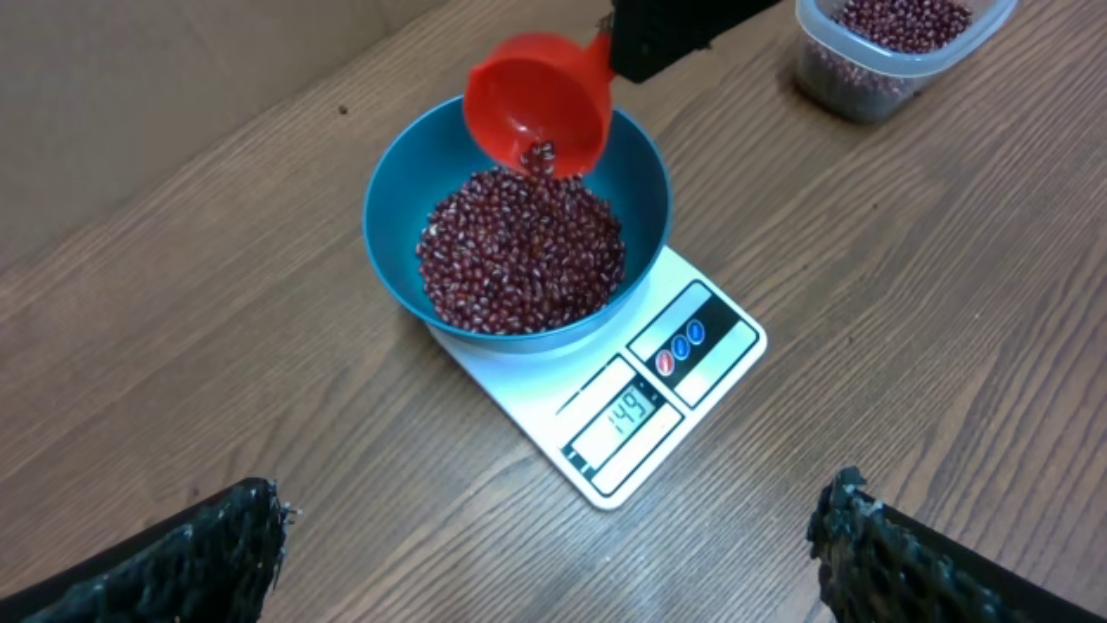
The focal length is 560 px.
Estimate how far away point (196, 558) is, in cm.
7.4
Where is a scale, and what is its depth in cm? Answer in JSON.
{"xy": [609, 397], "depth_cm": 33.6}
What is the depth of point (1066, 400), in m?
0.339
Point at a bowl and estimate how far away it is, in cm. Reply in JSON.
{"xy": [433, 158], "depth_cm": 34.7}
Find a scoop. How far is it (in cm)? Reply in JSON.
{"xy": [540, 85], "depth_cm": 23.0}
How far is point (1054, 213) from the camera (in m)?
0.394
